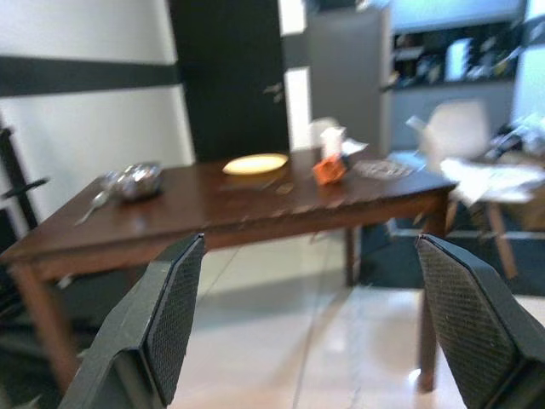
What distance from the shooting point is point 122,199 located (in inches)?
35.95

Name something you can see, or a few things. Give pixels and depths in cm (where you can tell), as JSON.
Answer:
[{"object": "dark wooden table", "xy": [256, 204]}, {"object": "silver bowl", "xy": [135, 180], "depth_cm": 90.3}, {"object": "pale chair", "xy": [450, 129]}, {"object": "yellow plate", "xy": [256, 164], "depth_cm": 111.9}]

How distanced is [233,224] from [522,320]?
654 mm

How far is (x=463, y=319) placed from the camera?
84 millimetres

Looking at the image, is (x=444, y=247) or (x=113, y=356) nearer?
(x=113, y=356)

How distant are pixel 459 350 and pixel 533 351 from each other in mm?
24

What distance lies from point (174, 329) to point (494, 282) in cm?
7.7

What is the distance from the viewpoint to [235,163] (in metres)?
1.144

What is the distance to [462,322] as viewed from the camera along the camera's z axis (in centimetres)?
8.5

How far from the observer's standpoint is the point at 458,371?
3.49 inches

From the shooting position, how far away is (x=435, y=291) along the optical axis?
0.100 meters

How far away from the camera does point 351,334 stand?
4.232ft

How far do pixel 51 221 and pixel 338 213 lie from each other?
0.683 meters

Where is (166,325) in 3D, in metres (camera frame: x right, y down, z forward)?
(-0.024, 0.028, 0.075)

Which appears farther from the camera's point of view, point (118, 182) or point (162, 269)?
point (118, 182)

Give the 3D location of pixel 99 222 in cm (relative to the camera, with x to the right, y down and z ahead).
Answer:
(-40.5, 5.5, 78.3)

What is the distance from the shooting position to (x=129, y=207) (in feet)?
2.814

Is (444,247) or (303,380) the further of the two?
(303,380)
